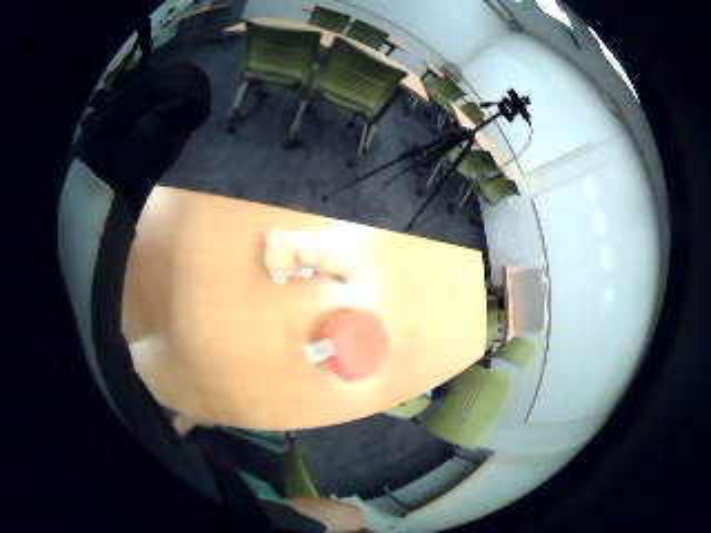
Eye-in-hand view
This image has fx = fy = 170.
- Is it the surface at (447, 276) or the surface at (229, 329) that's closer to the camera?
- the surface at (229, 329)
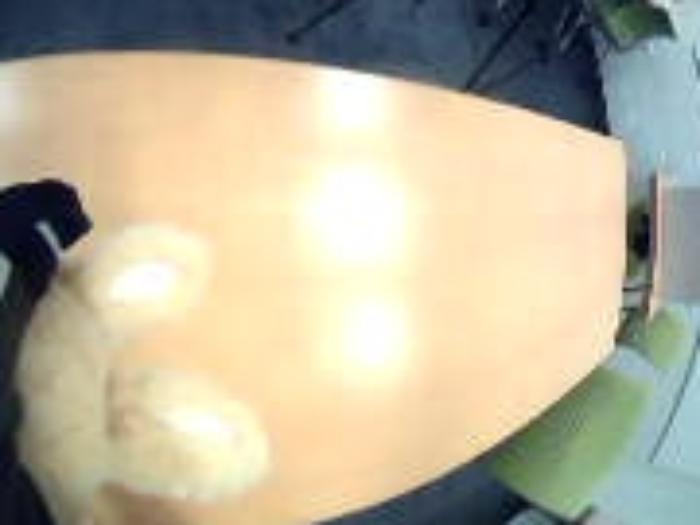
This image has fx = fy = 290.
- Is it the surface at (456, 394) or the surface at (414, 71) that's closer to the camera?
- the surface at (456, 394)
